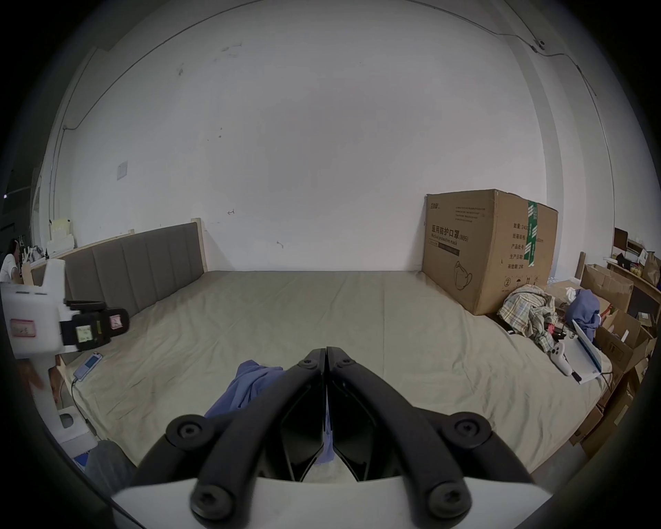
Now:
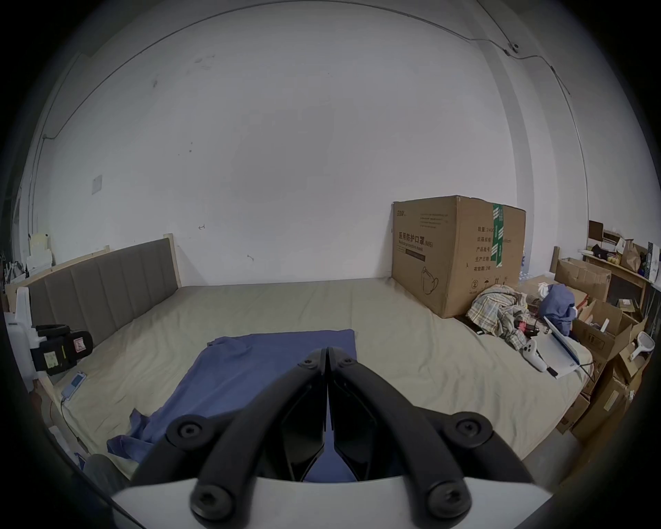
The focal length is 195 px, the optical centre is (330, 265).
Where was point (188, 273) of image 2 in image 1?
[215, 258]
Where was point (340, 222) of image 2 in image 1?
[372, 212]
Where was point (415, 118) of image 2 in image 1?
[448, 110]
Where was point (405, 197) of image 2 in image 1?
[438, 189]
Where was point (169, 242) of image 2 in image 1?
[196, 226]
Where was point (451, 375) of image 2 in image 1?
[483, 372]
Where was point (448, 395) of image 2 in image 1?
[481, 393]
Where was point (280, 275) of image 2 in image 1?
[309, 263]
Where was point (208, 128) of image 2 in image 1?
[237, 115]
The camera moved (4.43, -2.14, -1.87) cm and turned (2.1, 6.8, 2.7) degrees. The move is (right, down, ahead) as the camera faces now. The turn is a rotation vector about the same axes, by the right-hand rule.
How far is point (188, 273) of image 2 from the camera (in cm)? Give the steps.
Same point in image 1: (215, 258)
Lens distortion: too large to triangulate
Estimated depth ≈ 115.6 cm
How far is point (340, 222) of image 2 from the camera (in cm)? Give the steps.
Same point in image 1: (372, 212)
Lens distortion: small
Without the rotation = (372, 212) rotated by (-2.1, -6.8, -2.7) degrees = (346, 219)
Disparity in x = 346 − 340 = 6 px, too small to triangulate
Estimated depth ≈ 119.4 cm
